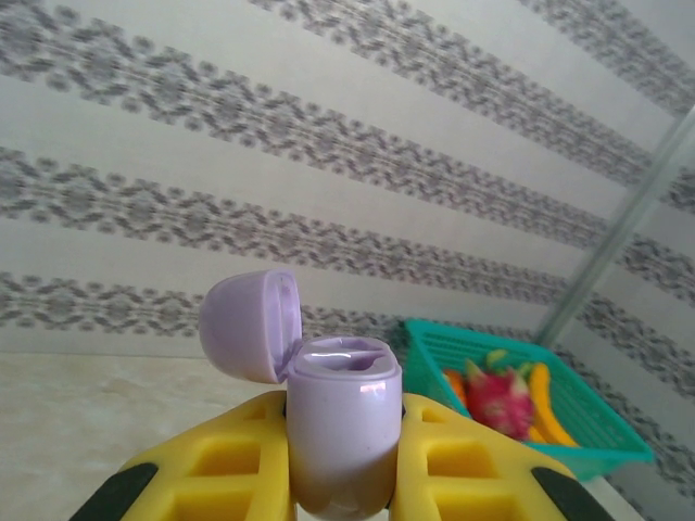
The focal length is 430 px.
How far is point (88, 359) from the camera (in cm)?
51.7
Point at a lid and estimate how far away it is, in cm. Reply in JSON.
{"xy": [250, 326], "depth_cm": 8.3}
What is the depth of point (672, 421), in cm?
71.4
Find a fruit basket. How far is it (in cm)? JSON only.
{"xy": [438, 344], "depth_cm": 74.7}
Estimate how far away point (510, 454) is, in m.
0.071
